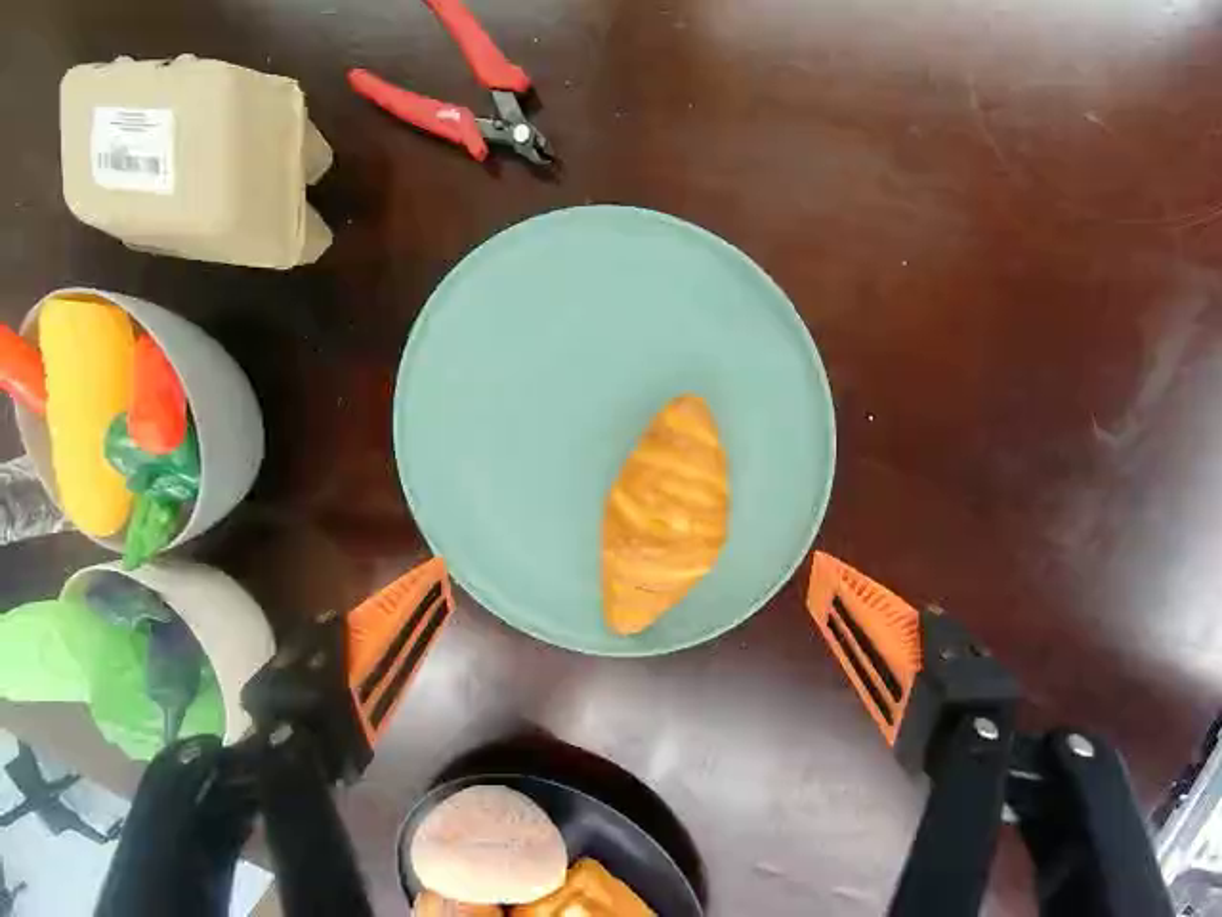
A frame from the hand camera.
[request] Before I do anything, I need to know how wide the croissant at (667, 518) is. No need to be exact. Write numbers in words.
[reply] seven centimetres
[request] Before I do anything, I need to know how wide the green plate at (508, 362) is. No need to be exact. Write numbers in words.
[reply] twenty-five centimetres
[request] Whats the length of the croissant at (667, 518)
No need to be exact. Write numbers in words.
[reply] eleven centimetres
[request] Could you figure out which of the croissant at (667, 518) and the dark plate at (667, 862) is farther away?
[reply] the dark plate
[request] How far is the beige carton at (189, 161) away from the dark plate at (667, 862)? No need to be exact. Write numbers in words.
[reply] fifty-one centimetres
